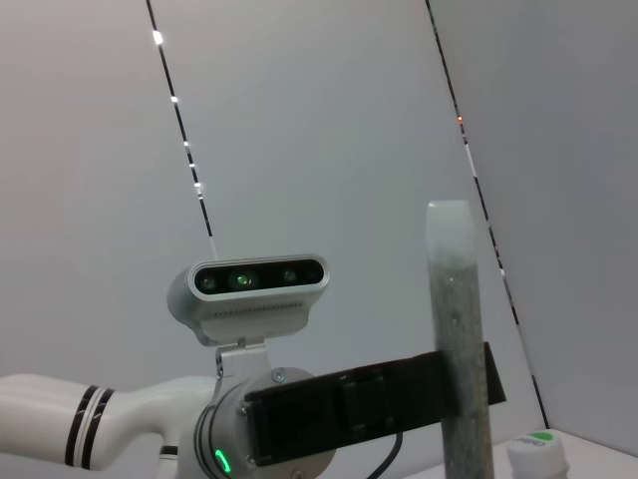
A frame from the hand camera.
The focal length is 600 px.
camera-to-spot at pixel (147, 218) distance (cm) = 80.9
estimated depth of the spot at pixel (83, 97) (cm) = 80.7
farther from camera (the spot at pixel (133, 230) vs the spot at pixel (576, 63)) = spot at pixel (133, 230)
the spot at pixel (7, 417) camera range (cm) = 46.2
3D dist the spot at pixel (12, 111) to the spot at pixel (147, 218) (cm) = 21.6
